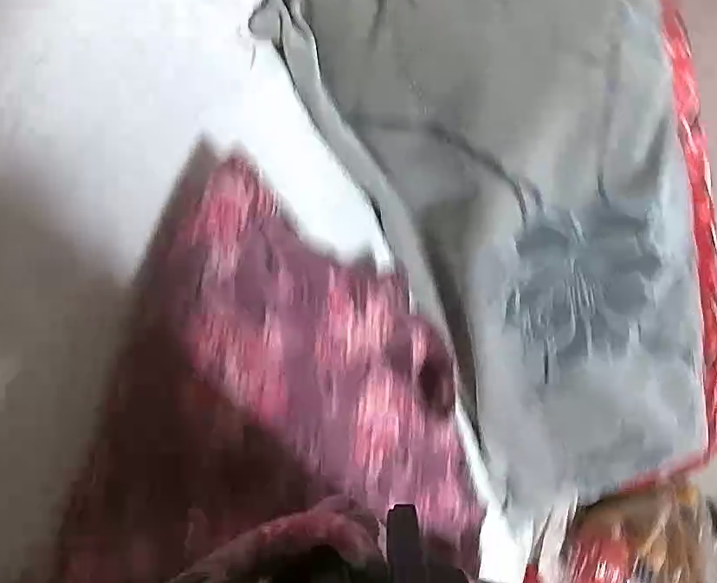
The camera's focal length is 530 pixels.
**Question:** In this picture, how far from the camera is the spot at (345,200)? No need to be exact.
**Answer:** 36 cm.

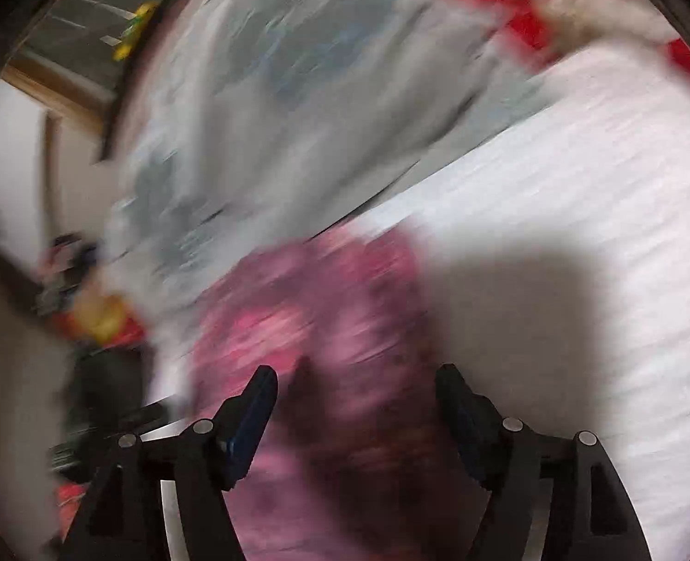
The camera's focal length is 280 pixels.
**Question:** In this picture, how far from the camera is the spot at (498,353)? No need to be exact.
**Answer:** 10 cm.

